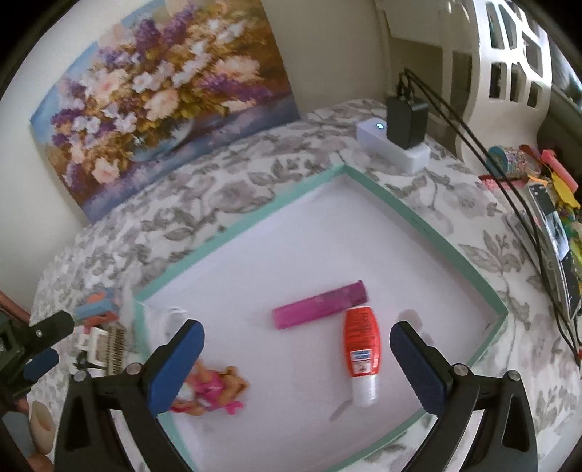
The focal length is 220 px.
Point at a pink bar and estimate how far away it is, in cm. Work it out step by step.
Pixel: (320, 305)
Opposite edges: (273, 321), (366, 290)
Apparent span = sqrt((366 - 273)^2 + (321 - 290)^2) = 98 px
Physical span ≈ 8.1 cm
Distance from the camera = focal length * physical span / apparent span = 220 * 8.1 / 98 = 18.2 cm
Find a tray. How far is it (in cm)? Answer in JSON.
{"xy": [400, 207], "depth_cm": 19.7}
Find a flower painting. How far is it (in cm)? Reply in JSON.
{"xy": [164, 98], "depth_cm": 28.9}
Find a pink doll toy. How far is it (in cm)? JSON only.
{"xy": [211, 392], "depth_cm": 14.1}
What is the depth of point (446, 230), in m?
0.199
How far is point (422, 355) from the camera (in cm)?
7.2
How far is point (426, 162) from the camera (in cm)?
25.0
